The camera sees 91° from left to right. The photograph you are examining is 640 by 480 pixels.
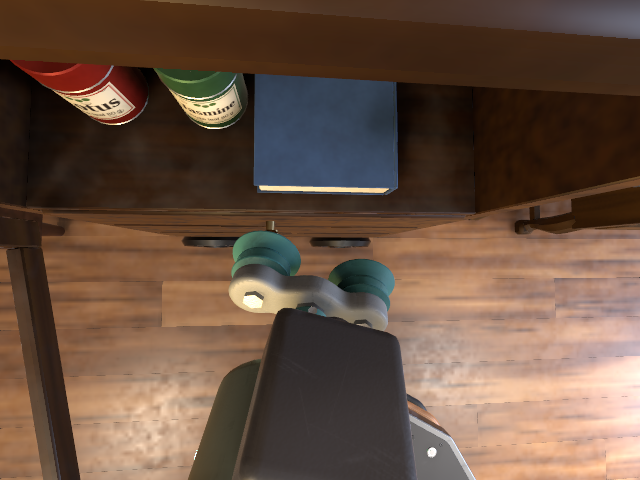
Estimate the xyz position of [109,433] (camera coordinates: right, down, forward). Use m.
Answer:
(-0.575, 0.528, 0.860)

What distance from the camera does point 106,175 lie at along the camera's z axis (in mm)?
316

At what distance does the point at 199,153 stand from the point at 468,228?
896 mm

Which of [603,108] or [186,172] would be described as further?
[186,172]

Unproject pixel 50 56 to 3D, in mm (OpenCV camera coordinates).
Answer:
(-63, -43, 73)

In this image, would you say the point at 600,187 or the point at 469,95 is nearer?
the point at 600,187

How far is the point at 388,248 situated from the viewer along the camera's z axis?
965 mm

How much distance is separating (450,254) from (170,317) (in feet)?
2.801

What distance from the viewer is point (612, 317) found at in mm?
1031

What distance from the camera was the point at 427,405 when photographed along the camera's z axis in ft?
3.131

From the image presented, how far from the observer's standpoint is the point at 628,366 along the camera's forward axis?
40.50 inches

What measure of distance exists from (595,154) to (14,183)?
0.483 metres

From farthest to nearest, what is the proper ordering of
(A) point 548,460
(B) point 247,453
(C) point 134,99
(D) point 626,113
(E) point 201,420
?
(A) point 548,460
(E) point 201,420
(C) point 134,99
(D) point 626,113
(B) point 247,453

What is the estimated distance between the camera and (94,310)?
2.858ft

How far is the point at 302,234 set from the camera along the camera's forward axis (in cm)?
65.6

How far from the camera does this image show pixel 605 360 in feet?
3.351

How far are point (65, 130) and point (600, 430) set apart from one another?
5.001 feet

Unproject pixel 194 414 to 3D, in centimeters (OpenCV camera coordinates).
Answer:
(-35.3, 49.0, 88.5)

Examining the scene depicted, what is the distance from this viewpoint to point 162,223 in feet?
1.407

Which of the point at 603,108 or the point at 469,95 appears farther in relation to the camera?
the point at 469,95

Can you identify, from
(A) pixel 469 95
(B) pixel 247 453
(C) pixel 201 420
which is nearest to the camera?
(B) pixel 247 453

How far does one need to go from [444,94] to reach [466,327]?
822 millimetres

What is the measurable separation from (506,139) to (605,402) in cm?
119.7
